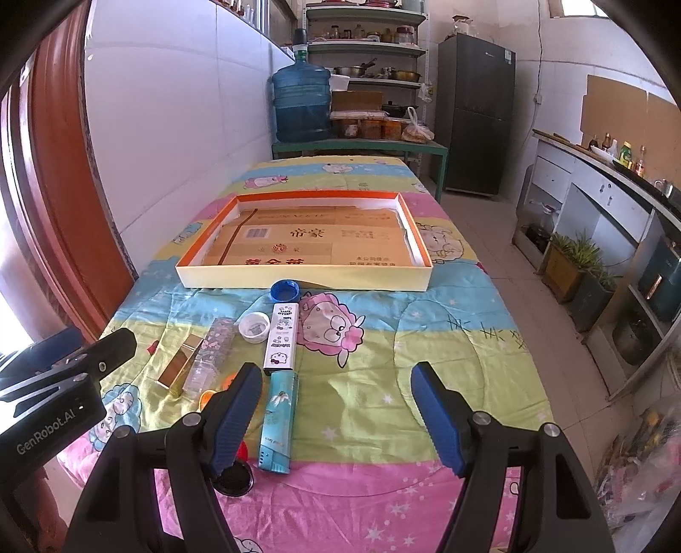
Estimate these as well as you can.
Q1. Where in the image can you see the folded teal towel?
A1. I don't see any folded teal towel in this image.

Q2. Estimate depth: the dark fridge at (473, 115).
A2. About 1492mm.

